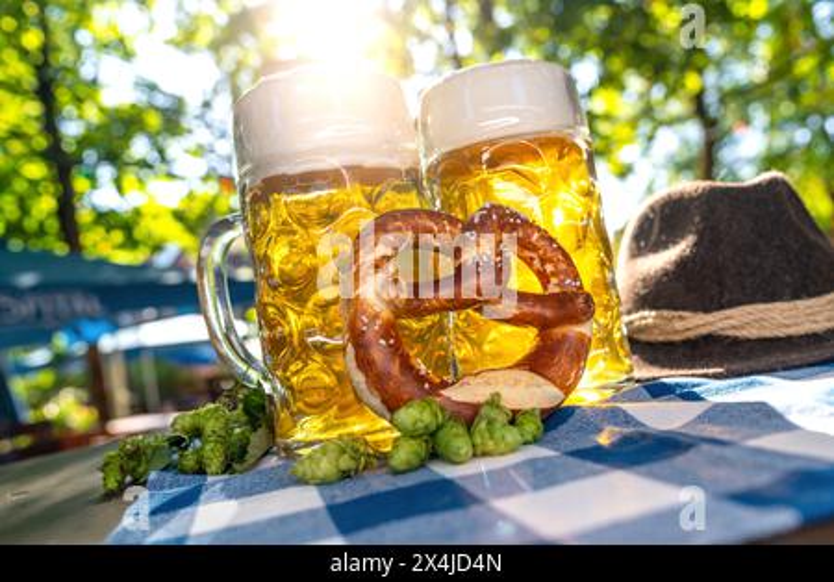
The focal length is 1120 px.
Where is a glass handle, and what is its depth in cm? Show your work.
Pixel: (223, 304)
Edge pixels: (212, 225), (247, 384)
Size in pixels = sqrt((247 - 212)^2 + (384 - 225)^2) = 163 px
Physical size ≈ 9.1 cm
Distance from the camera = focal length * physical size / size in pixels = 1120 * 9.1 / 163 = 62.5 cm
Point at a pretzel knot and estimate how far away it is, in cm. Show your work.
Pixel: (458, 293)
Edge pixels: (347, 304), (590, 319)
Size in pixels = sqrt((590 - 347)^2 + (319 - 304)^2) = 243 px
Physical size ≈ 11.6 cm
Distance from the camera = focal length * physical size / size in pixels = 1120 * 11.6 / 243 = 53.5 cm
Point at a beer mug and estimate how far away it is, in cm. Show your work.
Pixel: (299, 236)
Edge pixels: (291, 447), (325, 69)
Size in pixels = sqrt((325 - 291)^2 + (447 - 69)^2) = 380 px
Physical size ≈ 19.5 cm
Distance from the camera = focal length * physical size / size in pixels = 1120 * 19.5 / 380 = 57.5 cm
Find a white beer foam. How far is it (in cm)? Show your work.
Pixel: (321, 123)
Edge pixels: (234, 128), (410, 115)
Size in pixels = sqrt((410 - 234)^2 + (128 - 115)^2) = 176 px
Physical size ≈ 9.0 cm
Distance from the camera = focal length * physical size / size in pixels = 1120 * 9.0 / 176 = 57.3 cm
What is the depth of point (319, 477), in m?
0.494
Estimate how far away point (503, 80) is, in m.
0.598
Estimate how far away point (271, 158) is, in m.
0.573
